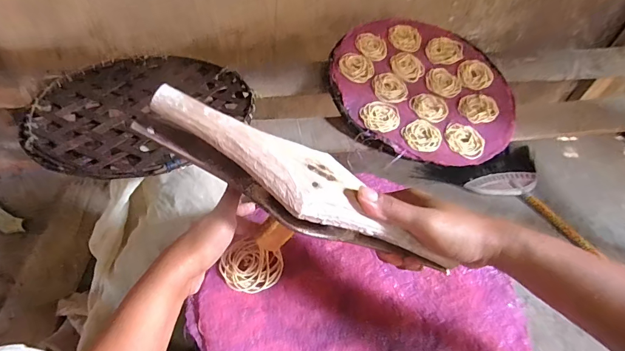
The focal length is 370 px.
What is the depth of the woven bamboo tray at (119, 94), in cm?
58.6
